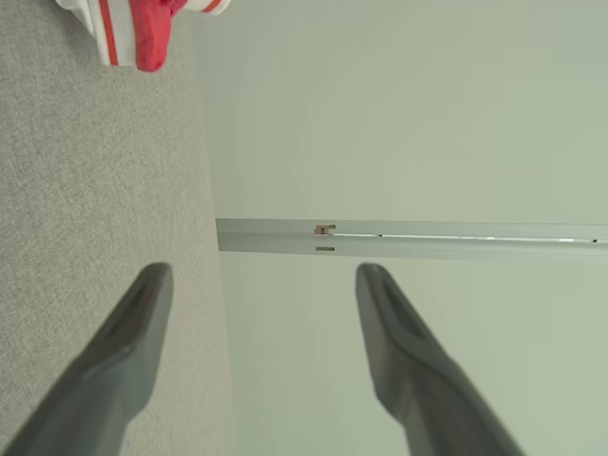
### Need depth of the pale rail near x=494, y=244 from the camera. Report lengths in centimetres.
Roughly 82.9 cm.

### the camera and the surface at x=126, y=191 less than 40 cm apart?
yes

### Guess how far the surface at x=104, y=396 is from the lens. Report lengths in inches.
Maybe 2.7 in.

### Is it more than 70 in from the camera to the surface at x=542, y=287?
no

